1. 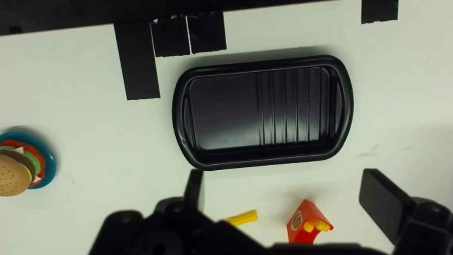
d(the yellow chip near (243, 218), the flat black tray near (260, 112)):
0.187 m
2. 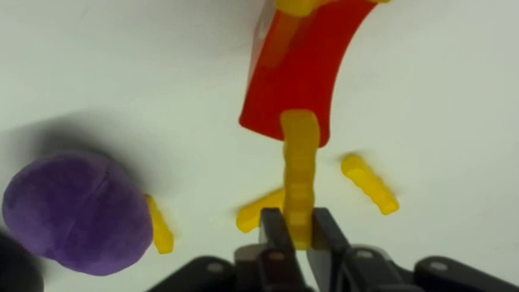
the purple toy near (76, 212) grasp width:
0.087 m
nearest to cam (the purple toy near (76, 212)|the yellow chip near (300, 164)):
The yellow chip
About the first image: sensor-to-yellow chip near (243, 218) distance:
0.502 m
